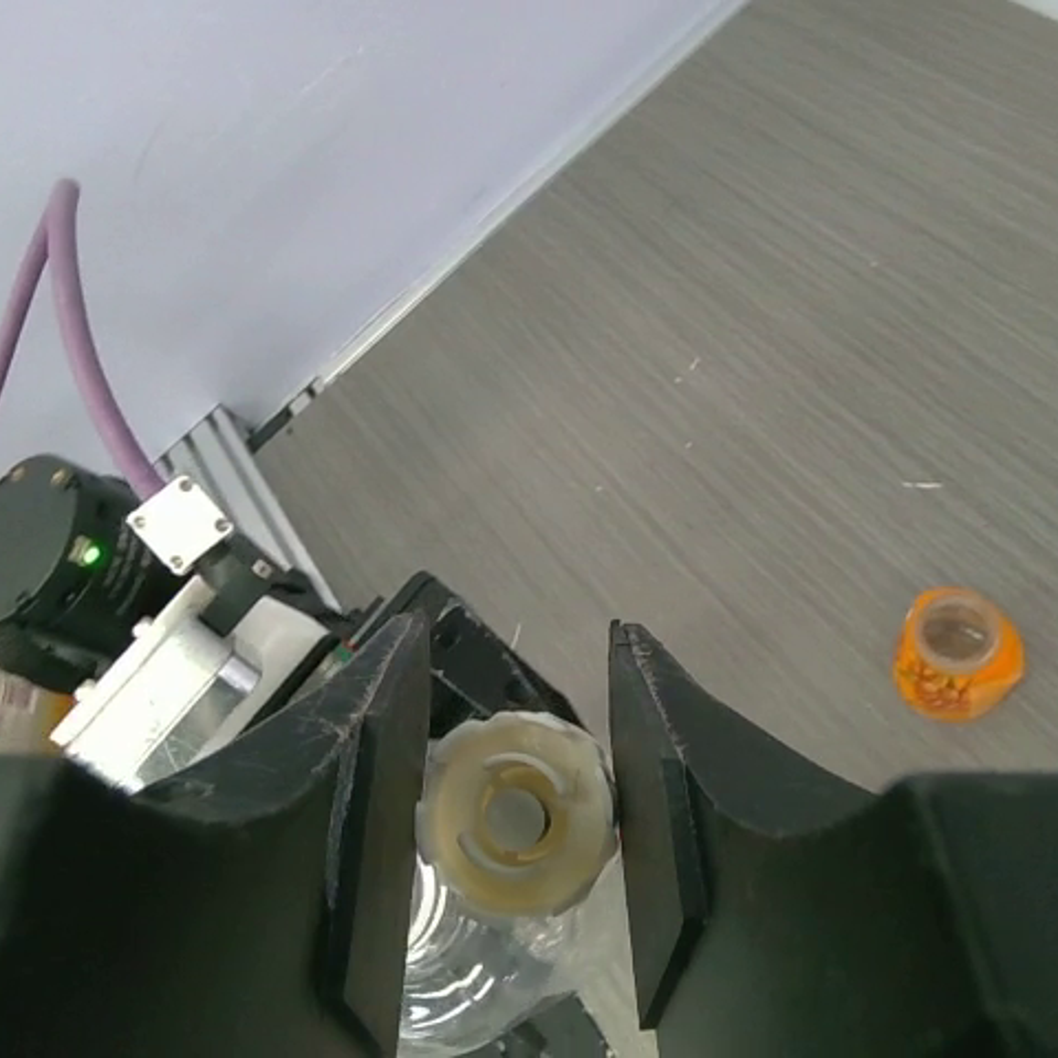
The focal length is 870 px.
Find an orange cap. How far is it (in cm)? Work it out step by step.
Position in the image: (959, 662)
Edge pixels: (898, 653), (1023, 653)
Apparent size = 1023 - 898 = 125 px
Physical size: about 6.0 cm
Depth = focal length * physical size / apparent size = 870 * 6.0 / 125 = 41.8 cm
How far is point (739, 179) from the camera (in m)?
0.69
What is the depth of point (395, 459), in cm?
72.7
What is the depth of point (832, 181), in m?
0.66
